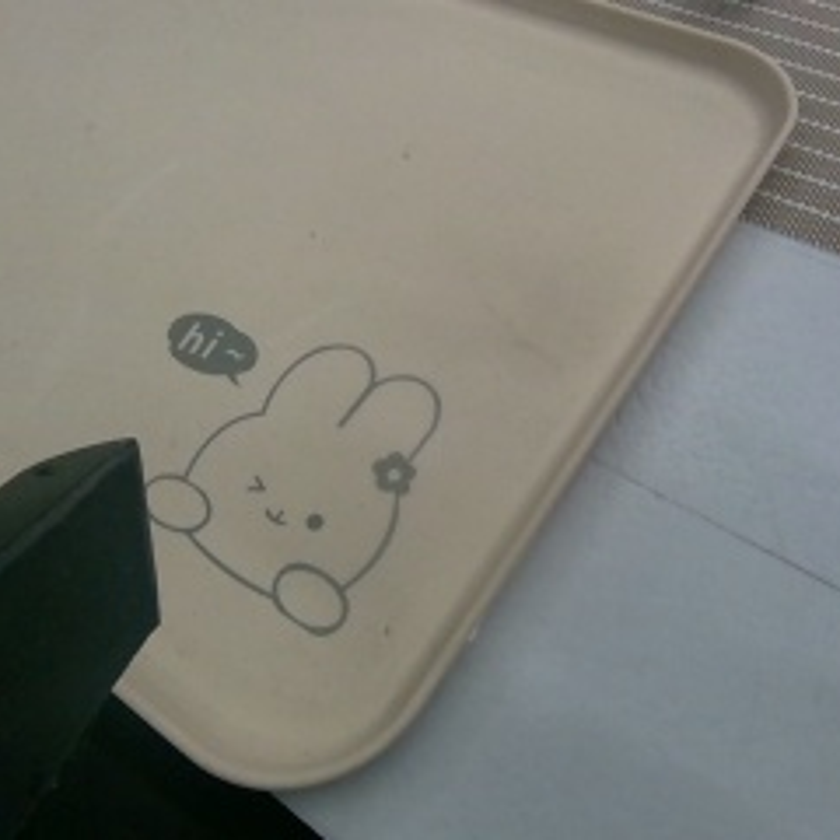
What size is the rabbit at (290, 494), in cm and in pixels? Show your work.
Real span: about 6.7 cm
Edges: (231, 577), (376, 375)
Apparent span = sqrt((376 - 231)^2 + (577 - 375)^2) = 249 px
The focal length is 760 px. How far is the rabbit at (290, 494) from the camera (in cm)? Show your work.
Distance from the camera = focal length * real span / apparent span = 760 * 6.7 / 249 = 20.4 cm
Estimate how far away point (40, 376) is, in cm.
22.9
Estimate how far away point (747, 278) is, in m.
0.224
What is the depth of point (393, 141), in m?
0.264
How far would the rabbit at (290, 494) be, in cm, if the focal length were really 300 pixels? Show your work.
Distance from the camera = focal length * real span / apparent span = 300 * 6.7 / 249 = 8.1 cm
